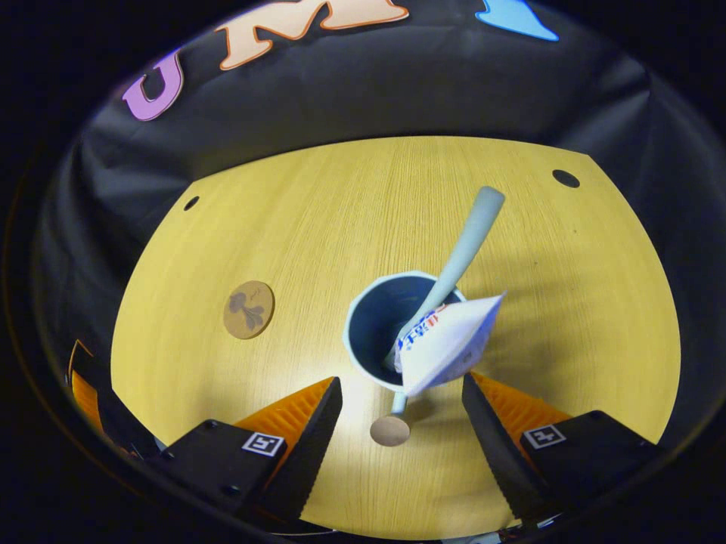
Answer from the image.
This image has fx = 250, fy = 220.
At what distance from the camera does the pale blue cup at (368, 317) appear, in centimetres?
16.1 centimetres
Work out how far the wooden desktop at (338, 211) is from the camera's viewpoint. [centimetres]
34.7 centimetres
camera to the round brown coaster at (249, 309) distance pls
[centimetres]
28.8 centimetres
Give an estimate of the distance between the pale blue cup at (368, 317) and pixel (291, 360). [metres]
0.137 metres
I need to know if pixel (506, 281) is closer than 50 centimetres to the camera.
yes
